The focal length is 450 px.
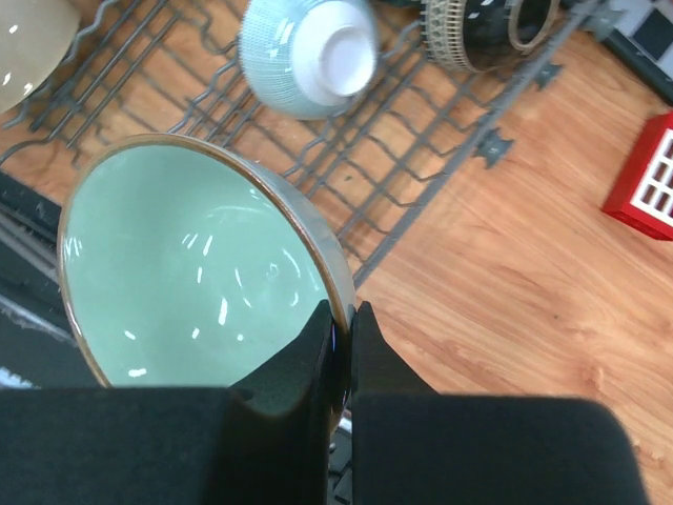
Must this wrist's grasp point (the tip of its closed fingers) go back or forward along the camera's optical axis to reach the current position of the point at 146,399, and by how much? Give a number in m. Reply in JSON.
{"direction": "back", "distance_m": 0.115}

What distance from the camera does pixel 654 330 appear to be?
1.367 feet

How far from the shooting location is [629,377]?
1.379ft

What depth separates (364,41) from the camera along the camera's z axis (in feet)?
1.029

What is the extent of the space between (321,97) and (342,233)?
0.120m

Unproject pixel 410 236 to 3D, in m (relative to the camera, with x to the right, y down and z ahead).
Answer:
(0.068, -0.015, 0.410)

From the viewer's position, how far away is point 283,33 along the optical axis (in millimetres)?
306

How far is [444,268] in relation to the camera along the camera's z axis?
412mm

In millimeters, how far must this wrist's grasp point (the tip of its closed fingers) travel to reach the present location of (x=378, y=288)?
267

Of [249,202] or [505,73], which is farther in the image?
[505,73]

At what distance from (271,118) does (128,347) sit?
0.882ft

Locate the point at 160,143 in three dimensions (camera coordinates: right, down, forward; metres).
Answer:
(-0.053, -0.033, 0.139)

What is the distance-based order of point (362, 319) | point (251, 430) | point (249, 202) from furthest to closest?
point (249, 202) > point (362, 319) > point (251, 430)

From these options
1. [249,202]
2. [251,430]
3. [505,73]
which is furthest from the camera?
[505,73]

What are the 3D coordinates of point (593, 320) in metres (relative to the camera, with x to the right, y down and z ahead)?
(0.246, 0.065, 0.416)

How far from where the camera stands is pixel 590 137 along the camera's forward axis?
1.319 ft

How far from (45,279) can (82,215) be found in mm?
301

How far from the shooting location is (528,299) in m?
0.415

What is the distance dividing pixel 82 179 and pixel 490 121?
0.255 meters

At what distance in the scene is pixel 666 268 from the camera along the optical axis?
1.350 ft

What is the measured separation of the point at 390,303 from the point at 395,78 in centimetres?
20.2

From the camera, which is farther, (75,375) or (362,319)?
(75,375)

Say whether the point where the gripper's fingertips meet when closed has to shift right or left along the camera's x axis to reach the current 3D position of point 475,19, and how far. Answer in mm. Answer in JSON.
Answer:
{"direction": "right", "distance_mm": 94}

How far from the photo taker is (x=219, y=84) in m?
0.400

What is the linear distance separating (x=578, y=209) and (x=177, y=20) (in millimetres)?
397

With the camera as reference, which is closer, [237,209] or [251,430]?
[251,430]

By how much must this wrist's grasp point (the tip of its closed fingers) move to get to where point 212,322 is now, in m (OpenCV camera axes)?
(-0.053, 0.010, 0.038)
